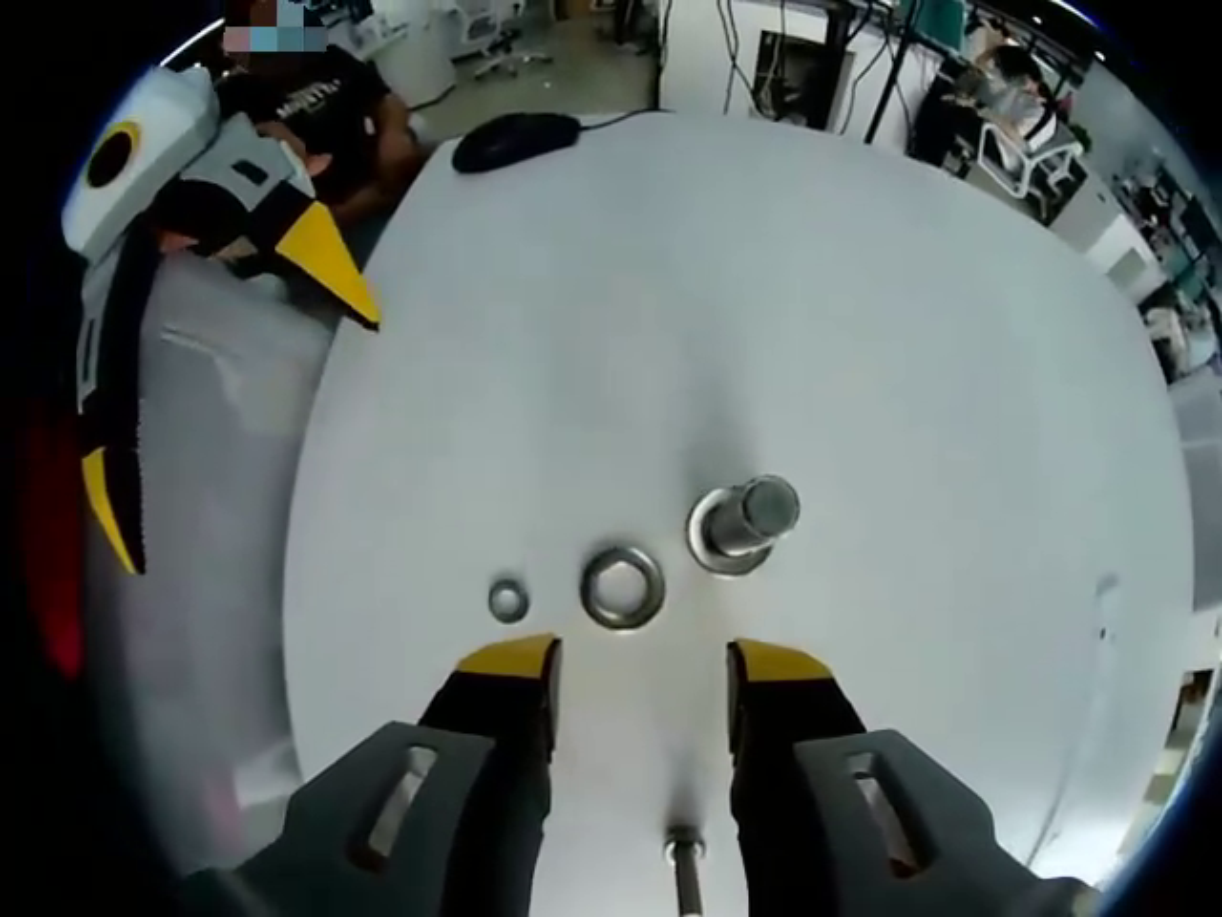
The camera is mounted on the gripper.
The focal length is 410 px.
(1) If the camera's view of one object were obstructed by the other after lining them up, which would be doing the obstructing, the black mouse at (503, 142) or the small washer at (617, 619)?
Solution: The small washer
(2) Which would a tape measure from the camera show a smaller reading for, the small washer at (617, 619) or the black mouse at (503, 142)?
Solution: The small washer
